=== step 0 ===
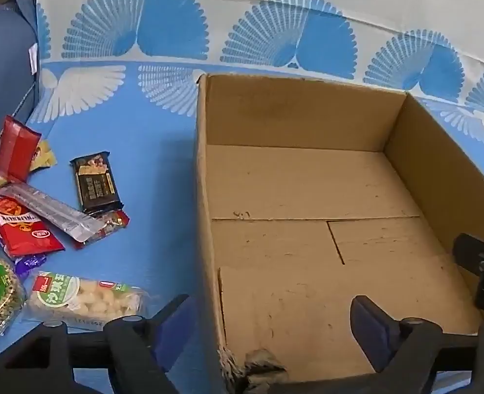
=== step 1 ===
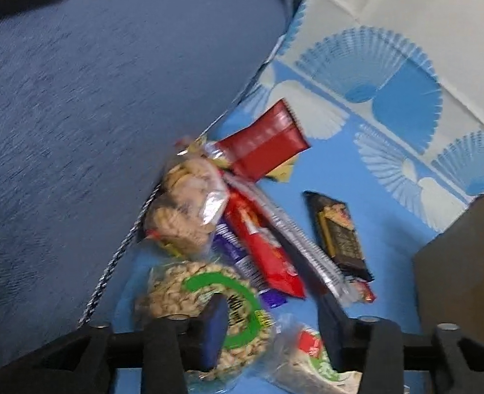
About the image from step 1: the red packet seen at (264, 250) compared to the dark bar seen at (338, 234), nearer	red packet
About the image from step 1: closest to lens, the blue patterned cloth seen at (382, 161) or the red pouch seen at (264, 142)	red pouch
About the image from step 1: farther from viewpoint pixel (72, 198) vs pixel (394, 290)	pixel (394, 290)
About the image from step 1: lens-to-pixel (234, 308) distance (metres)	0.232
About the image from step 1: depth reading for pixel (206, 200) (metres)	0.260
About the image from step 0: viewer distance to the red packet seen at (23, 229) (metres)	0.341
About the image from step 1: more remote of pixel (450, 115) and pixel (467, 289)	pixel (450, 115)
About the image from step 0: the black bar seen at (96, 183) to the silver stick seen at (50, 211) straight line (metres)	0.069
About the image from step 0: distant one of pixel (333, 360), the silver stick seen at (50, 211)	silver stick seen at (50, 211)
